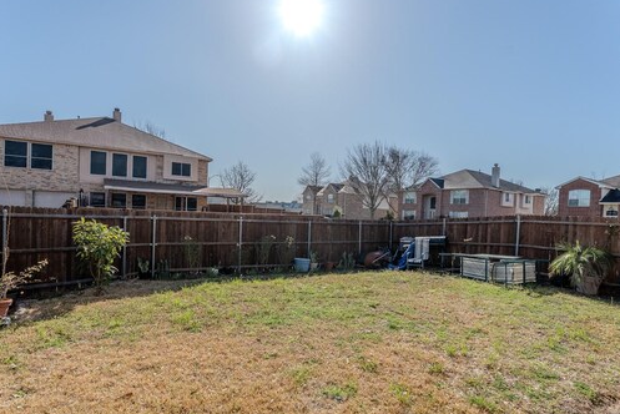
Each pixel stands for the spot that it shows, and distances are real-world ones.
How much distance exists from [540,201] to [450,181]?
13.5 m

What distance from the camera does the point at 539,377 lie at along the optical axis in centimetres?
394

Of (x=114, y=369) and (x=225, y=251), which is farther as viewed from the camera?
(x=225, y=251)

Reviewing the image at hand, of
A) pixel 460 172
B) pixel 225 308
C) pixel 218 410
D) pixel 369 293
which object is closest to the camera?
pixel 218 410

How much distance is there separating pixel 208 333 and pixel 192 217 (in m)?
5.99

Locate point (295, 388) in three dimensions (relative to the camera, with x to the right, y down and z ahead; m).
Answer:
(-0.15, 1.77, 3.47)

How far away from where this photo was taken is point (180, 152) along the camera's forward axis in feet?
73.2

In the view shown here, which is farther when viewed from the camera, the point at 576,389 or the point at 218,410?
the point at 576,389

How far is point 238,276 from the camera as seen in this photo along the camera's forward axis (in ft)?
33.7

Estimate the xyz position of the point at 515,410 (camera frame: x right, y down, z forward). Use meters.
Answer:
(1.86, 1.85, 3.22)

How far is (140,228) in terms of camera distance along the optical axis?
9527 mm

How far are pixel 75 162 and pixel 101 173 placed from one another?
1356 millimetres

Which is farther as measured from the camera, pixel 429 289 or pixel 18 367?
pixel 429 289

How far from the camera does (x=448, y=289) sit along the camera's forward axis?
874 cm

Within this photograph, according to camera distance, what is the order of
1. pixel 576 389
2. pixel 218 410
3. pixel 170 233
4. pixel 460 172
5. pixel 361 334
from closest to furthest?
pixel 218 410 < pixel 576 389 < pixel 361 334 < pixel 170 233 < pixel 460 172

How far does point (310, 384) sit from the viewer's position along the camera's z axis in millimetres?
3559

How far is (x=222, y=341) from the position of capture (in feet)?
15.6

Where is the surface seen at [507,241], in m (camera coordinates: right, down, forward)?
(6.49, 1.13, 11.76)

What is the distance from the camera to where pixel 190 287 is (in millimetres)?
8276

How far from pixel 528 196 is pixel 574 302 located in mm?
34894

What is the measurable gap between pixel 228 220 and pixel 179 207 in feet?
39.7

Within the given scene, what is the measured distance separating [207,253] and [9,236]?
15.4ft

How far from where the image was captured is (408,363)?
414cm
